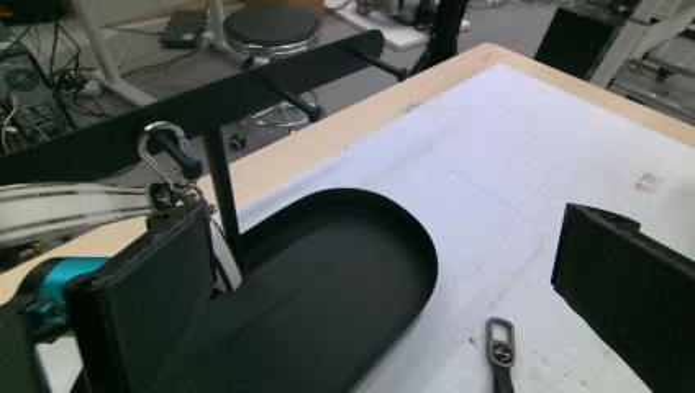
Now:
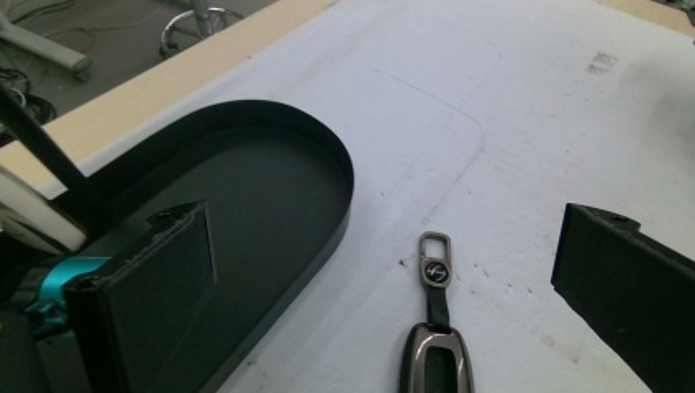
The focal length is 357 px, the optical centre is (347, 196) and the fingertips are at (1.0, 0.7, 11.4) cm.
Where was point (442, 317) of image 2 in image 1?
[508, 391]
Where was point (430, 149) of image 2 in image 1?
[495, 244]
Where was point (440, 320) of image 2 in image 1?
out of view
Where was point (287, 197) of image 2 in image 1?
[378, 271]
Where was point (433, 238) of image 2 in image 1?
[499, 323]
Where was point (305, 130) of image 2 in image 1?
[394, 216]
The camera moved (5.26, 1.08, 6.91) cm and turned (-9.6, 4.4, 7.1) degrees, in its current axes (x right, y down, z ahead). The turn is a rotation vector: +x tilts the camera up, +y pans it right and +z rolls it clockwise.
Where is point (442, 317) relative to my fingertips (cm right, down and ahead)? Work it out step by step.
In image 1: (508, 391)
Lens distortion: small
Without the rotation = (508, 391) rotated by (9.6, -4.4, -7.1) degrees = (484, 298)
Disparity in x = 484 - 442 = 42 px
Pixels from centre = 484 - 347 = 137 px
Depth = (focal length * move right - pixels from centre * move ahead) / disparity = (357 * 5.26 - 137 * 6.91) / 42 = (1877.82 - 946.67) / 42 = 931.15 / 42 = 22.2 cm
Right of the camera = (x - centre x) * depth / focal length = (442 - 347) * 22.2 / 357 = 5.9 cm
Down from the camera = (y - centre y) * depth / focal length = (317 - 196) * 22.2 / 357 = 7.5 cm
Offset = (right, down, depth) - fingertips = (5.9, 7.5, 22.2) - (1.0, 0.7, 11.4) = (4.9, 6.8, 10.8) cm
Between the fingers? no
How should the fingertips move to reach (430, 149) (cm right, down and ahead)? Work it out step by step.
In image 1: (495, 244)
Lens distortion: small
Without the rotation = (495, 244) rotated by (9.6, -4.4, -7.1) degrees = (464, 167)
Disparity in x = 464 - 430 = 34 px
Pixels from centre = 464 - 347 = 117 px
Depth = (focal length * move right - pixels from centre * move ahead) / disparity = (357 * 5.26 - 117 * 6.91) / 34 = (1877.82 - 808.47) / 34 = 1069.35 / 34 = 31.5 cm
Right of the camera = (x - centre x) * depth / focal length = (430 - 347) * 31.5 / 357 = 7.3 cm
Down from the camera = (y - centre y) * depth / focal length = (149 - 196) * 31.5 / 357 = -4.1 cm
Offset = (right, down, depth) - fingertips = (7.3, -4.1, 31.5) - (1.0, 0.7, 11.4) = (6.3, -4.8, 20.1) cm
Between the fingers? no
